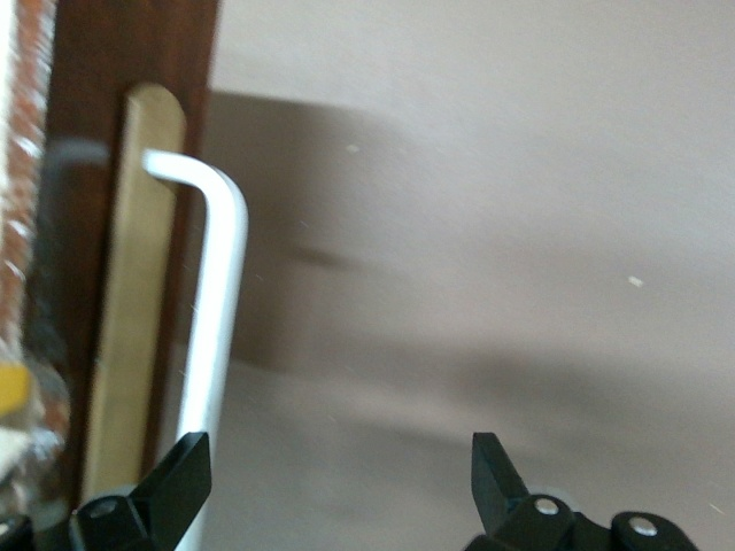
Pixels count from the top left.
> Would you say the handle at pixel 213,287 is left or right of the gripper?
left
